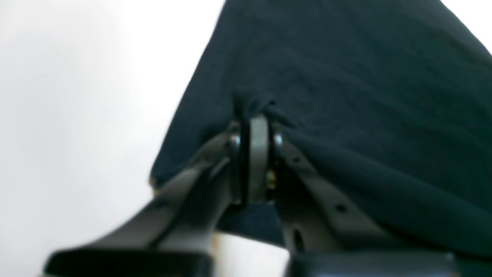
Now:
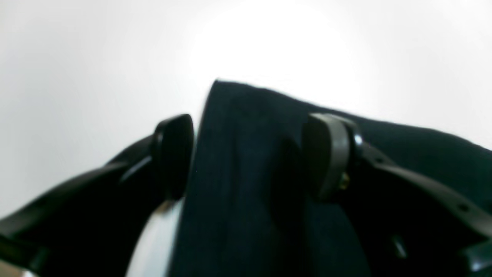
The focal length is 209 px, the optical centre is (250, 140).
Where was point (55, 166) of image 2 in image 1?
[44, 134]
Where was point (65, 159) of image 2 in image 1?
[52, 130]
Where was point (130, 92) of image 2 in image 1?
[107, 83]
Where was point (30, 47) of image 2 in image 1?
[31, 40]
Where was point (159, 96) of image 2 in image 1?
[130, 88]
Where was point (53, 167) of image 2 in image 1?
[43, 136]
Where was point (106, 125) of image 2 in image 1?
[85, 107]
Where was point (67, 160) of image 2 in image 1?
[54, 131]
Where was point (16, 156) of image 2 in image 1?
[16, 124]
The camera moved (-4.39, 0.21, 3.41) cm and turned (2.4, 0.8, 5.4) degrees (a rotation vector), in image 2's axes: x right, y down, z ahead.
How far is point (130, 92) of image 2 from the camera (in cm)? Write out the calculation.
Same point in image 1: (107, 83)
Lens distortion: small
With the camera's turn undone = (107, 83) rotated by (-2.4, -0.8, -5.4) degrees = (100, 106)
Disparity in x = 100 - 130 = -30 px
Pixels from centre = 100 - 250 = -150 px
Depth = (focal length × move right - pixels from centre × move ahead) / disparity = (209 × (-4.39) - (-150) × 3.41) / (-30) = (-917.51 - (-511.5)) / (-30) = -406.01 / (-30) = 13.5 cm
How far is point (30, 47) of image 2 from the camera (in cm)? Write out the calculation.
Same point in image 1: (31, 40)
Lens distortion: too large to triangulate
Depth ≈ 12.3 cm
